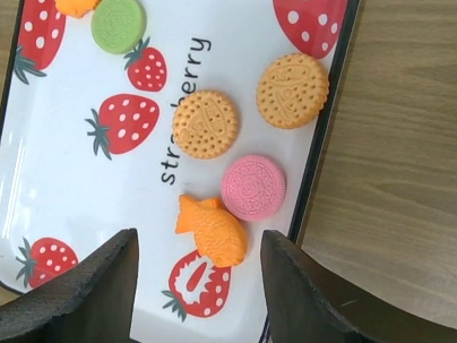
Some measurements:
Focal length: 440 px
Query: If the green disc at x=118, y=20 and the orange fish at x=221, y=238 were accidentally swapped, on which side of the orange fish would the green disc at x=118, y=20 then be, left or right?
Result: right
Query: If the image were rotated 90 degrees clockwise, would the green disc at x=118, y=20 be above or below the orange fish?
Result: above
Query: If this photo were turned upside down, which would then appear higher in it: the green disc at x=118, y=20 or the pink disc at x=253, y=182?
Result: the pink disc
